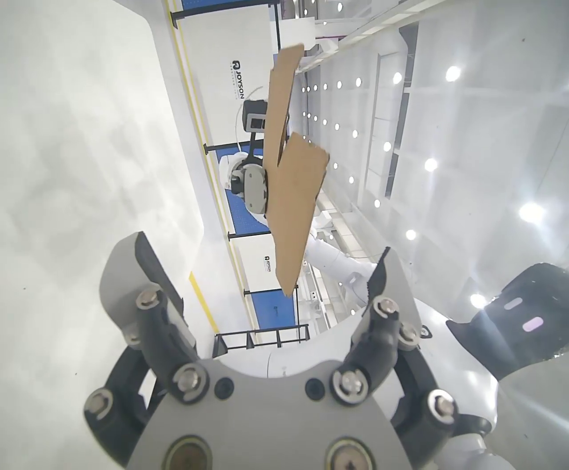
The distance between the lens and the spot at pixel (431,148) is 11.9 feet.
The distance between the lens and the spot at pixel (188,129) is 8.0 feet.
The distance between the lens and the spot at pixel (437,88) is 10.8 feet.
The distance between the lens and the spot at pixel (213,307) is 8.3 feet.
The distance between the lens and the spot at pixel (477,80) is 8.8 feet.
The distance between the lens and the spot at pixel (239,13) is 7.1 feet.
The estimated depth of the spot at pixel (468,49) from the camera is 8.7 feet.
